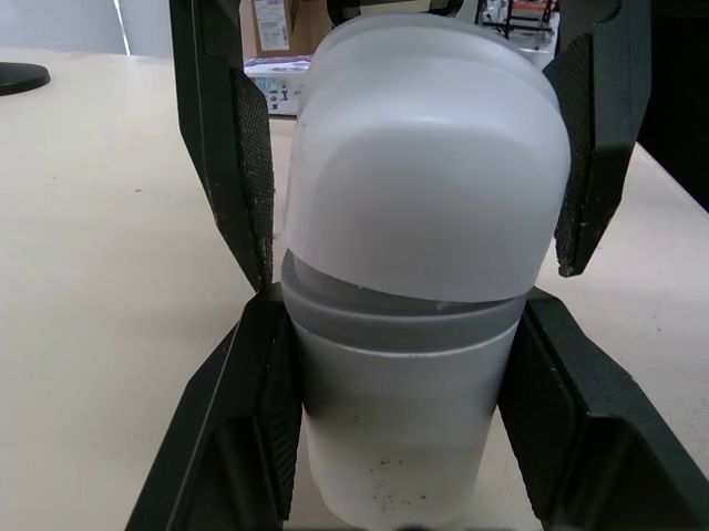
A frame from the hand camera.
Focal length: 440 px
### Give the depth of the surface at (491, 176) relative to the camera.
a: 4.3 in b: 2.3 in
b

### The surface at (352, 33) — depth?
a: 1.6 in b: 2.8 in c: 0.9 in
b

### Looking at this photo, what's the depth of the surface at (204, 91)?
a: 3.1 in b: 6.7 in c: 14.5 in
a

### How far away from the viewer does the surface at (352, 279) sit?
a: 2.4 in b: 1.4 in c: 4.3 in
a

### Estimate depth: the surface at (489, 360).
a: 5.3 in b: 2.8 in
b

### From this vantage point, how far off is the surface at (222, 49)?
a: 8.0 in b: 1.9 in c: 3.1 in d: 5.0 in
c

